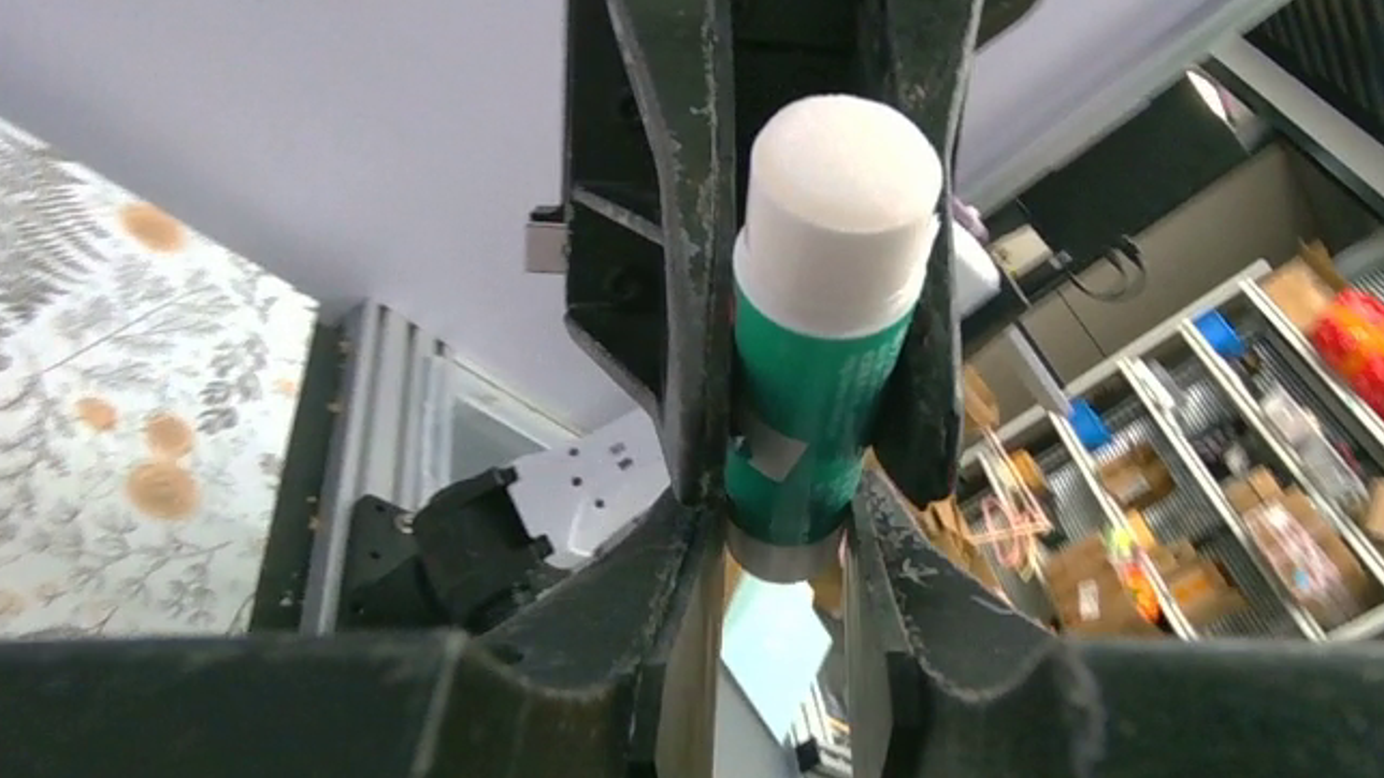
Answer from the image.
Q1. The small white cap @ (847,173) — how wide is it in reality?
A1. About 1.8cm.

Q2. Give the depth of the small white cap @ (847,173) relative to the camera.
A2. About 8.4cm.

